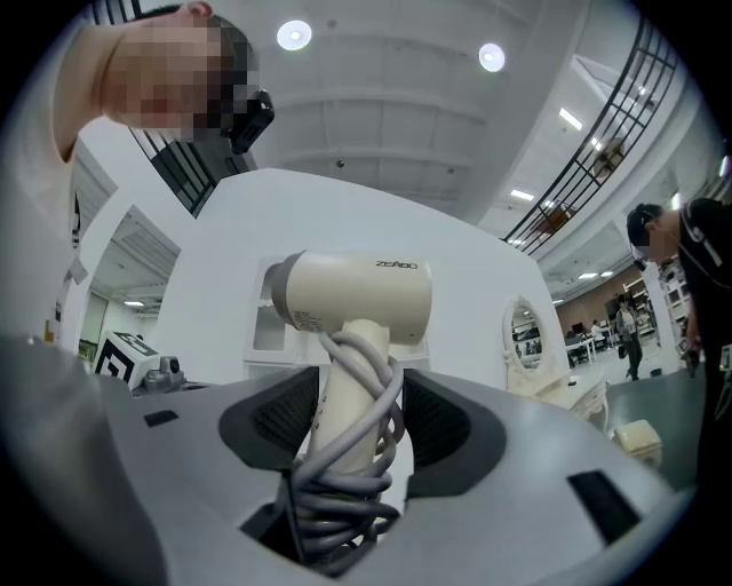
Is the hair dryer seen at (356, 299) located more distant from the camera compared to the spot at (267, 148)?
No

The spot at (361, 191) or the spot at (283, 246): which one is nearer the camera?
The spot at (283, 246)

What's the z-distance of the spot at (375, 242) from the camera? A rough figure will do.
About 1.4 metres

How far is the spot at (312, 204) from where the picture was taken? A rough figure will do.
About 1.6 metres

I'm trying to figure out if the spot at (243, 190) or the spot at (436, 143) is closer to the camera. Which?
The spot at (243, 190)

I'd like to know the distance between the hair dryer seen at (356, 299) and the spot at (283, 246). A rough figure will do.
About 1.4 metres

